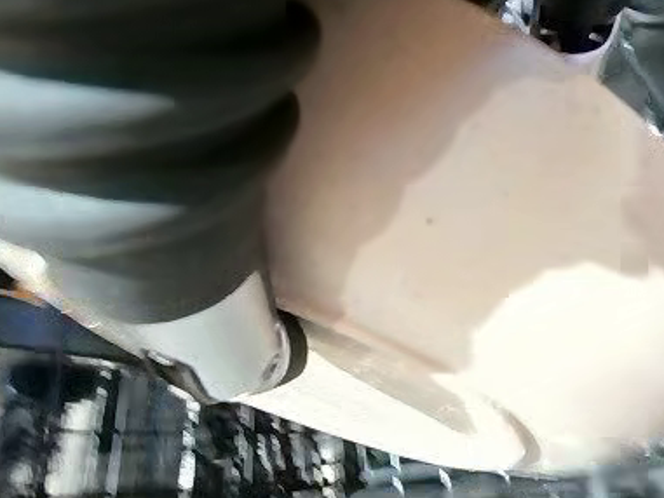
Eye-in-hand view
Depth to the spot at pixel (x=406, y=333), please.
(1) 3.7 cm (2) 5.7 cm (3) 8.7 cm
Answer: 3
What's the 3D distance the spot at pixel (x=277, y=286) to the spot at pixel (x=406, y=333)?
Answer: 2.2 cm
In this picture, how far from the camera is the spot at pixel (x=307, y=0)?
(1) 4.4 cm (2) 19.7 cm (3) 12.0 cm (4) 7.2 cm
Answer: 4
How far is the spot at pixel (x=549, y=260) from me, looking through this camera?
(1) 5.3 cm (2) 8.4 cm
Answer: 2
Would you say the spot at pixel (x=143, y=305) or the spot at pixel (x=100, y=140) is farther from the camera?
(1) the spot at pixel (x=100, y=140) (2) the spot at pixel (x=143, y=305)
Answer: 2
What is the true 3D distance from the spot at pixel (x=143, y=305) to the spot at pixel (x=549, y=260)?
(1) 9.0 cm (2) 6.0 cm
Answer: 2
What distance separates the spot at pixel (x=560, y=230) from the camera?
(1) 8.3 cm (2) 1.2 cm (3) 2.2 cm (4) 4.3 cm
Answer: 1
How far is the spot at pixel (x=277, y=286) from where the picture was taken?
(1) 19.4 cm (2) 8.8 cm
Answer: 2
